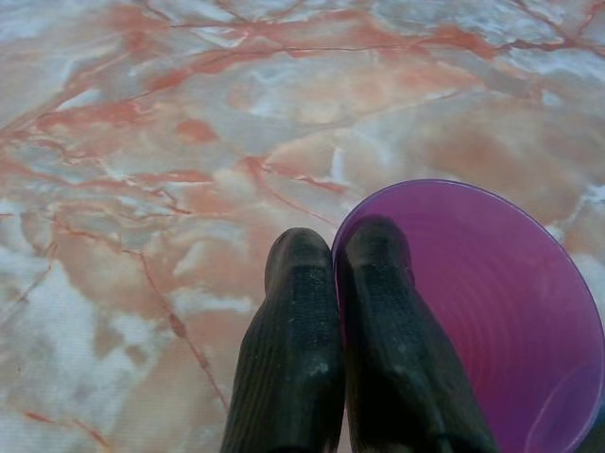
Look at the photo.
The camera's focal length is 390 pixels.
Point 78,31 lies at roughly 29.6 centimetres from the camera.
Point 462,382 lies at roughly 5.9 centimetres from the camera.
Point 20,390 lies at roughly 15.3 centimetres from the camera.
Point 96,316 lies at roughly 17.2 centimetres from the camera.
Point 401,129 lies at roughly 26.7 centimetres from the camera.
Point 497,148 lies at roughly 26.6 centimetres from the camera.
